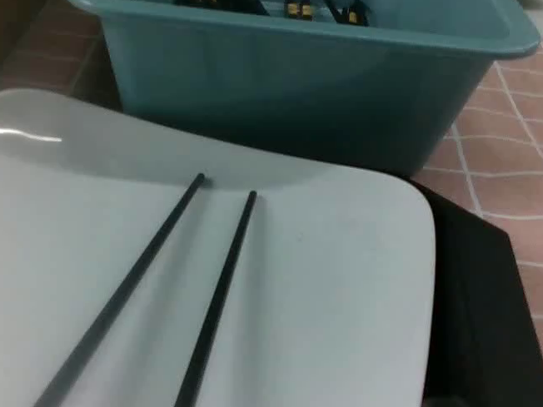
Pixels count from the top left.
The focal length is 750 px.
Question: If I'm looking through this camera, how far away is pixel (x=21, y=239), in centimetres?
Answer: 33.5 centimetres

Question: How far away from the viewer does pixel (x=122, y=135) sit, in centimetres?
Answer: 39.9 centimetres

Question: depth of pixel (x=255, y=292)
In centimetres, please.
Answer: 32.4 centimetres

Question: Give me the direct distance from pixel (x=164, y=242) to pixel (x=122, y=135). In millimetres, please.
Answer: 83 millimetres

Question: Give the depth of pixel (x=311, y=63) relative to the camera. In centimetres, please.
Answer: 37.7 centimetres

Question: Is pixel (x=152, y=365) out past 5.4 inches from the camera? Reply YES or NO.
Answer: YES

